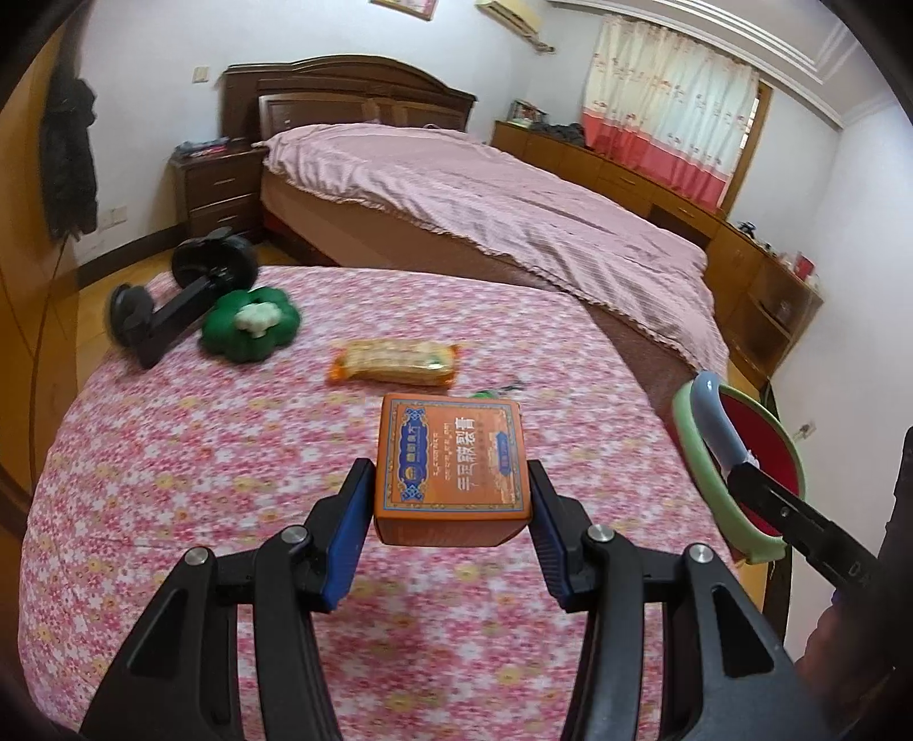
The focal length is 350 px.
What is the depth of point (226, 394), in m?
0.23
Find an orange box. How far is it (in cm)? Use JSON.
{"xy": [451, 459], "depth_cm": 10.3}
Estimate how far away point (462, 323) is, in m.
0.36
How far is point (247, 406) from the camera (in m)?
0.23
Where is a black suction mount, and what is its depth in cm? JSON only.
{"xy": [210, 266], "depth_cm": 27.3}
